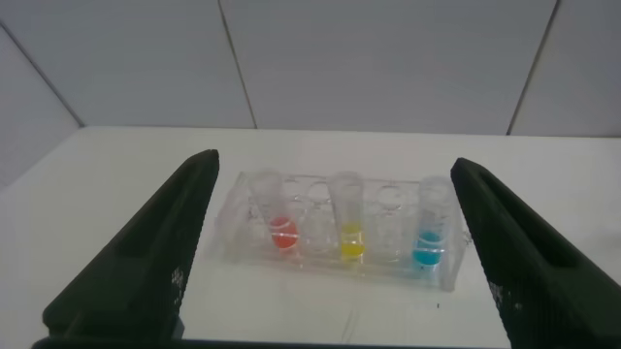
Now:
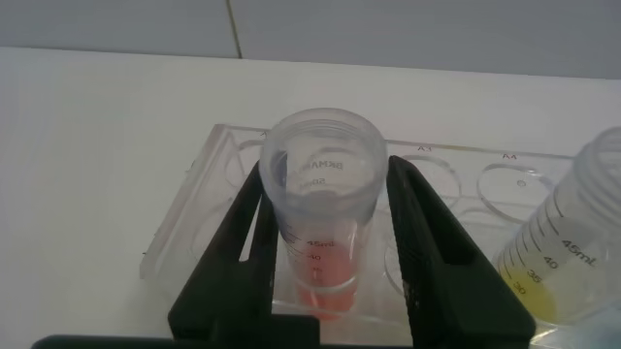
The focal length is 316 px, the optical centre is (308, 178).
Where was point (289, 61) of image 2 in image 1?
[283, 129]
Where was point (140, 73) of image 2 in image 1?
[197, 140]
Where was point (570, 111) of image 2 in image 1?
[440, 153]
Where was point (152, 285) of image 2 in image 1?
[210, 246]
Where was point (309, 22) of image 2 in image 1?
[292, 109]
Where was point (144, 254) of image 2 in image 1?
[205, 233]
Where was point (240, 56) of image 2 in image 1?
[256, 127]
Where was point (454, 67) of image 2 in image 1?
[379, 129]
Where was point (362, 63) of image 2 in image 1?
[325, 129]
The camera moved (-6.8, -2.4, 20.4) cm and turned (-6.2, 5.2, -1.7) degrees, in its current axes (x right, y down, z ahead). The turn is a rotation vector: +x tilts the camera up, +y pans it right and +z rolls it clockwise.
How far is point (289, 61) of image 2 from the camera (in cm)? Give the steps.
In image 1: (283, 129)
Lens distortion: small
With the camera's turn undone = (283, 129) rotated by (6.2, -5.2, 1.7) degrees = (255, 91)
Parallax in x = 255 − 289 = -34 px
Pixels from centre = 255 − 308 = -53 px
Depth = (focal length × move right − pixels from centre × move ahead) ÷ parallax = (316 × (-6.8) − (-53) × 20.4) ÷ (-34) = (-2148.8 − (-1081.2)) ÷ (-34) = -1067.6 ÷ (-34) = 31.4 cm
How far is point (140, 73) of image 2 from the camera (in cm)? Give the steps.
In image 1: (197, 140)
Lens distortion: small
With the camera's turn undone = (197, 140) rotated by (6.2, -5.2, 1.7) degrees = (163, 99)
Parallax in y = 99 − 73 = 26 px
Pixels from centre = 99 − 178 = -79 px
Depth = (focal length × move down − pixels from centre × move ahead) ÷ parallax = (316 × (-2.4) − (-79) × 20.4) ÷ 26 = (-758.4 − (-1611.6)) ÷ 26 = 853.2 ÷ 26 = 32.8 cm
